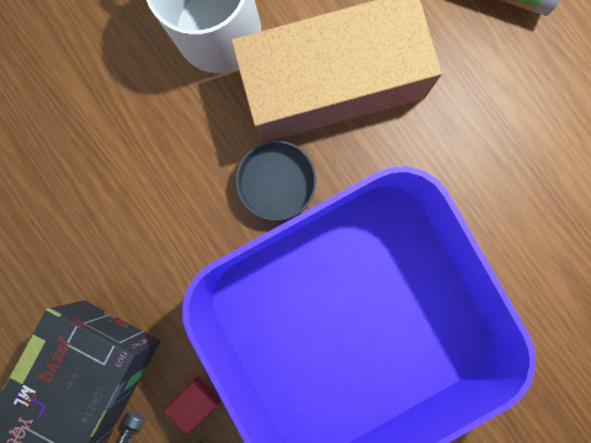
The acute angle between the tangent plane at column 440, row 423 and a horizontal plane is 90 degrees.
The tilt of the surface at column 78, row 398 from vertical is 90 degrees.
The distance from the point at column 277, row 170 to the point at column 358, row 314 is 16 centimetres.
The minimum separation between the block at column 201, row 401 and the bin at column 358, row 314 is 3 centimetres.
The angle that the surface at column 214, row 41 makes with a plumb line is 0 degrees.
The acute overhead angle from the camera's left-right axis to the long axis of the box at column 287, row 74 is 15 degrees.
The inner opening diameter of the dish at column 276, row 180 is 7 centimetres.
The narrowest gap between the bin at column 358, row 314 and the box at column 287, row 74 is 7 centimetres.
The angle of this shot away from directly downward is 4 degrees.
